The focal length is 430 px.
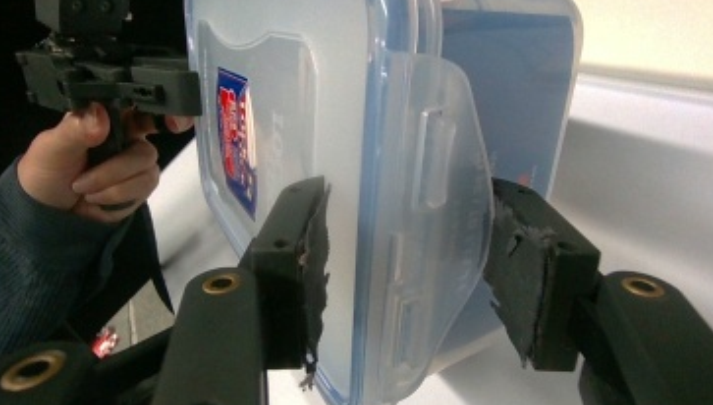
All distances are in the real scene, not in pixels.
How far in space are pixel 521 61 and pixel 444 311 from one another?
0.207 ft

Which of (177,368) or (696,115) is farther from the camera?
(696,115)

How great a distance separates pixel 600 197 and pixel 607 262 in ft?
0.110

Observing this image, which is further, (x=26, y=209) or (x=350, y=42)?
(x=26, y=209)

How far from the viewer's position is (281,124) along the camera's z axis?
14.7 cm

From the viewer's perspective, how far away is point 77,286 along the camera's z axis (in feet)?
1.123

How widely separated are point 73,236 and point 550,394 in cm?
32.5

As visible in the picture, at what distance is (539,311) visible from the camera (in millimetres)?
76

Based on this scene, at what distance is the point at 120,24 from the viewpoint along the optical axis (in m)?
0.282

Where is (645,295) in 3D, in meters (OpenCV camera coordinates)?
(0.045, 0.015, 0.066)

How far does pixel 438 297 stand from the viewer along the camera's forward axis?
10.1 centimetres

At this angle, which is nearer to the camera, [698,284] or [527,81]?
[527,81]

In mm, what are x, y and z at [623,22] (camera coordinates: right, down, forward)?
(148, -100, 231)

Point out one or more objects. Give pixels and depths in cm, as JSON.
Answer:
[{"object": "container", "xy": [303, 48], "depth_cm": 10.9}]

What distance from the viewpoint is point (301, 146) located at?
0.128m

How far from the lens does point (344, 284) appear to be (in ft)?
0.320

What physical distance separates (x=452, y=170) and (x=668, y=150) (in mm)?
160

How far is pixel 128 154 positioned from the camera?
0.934 feet
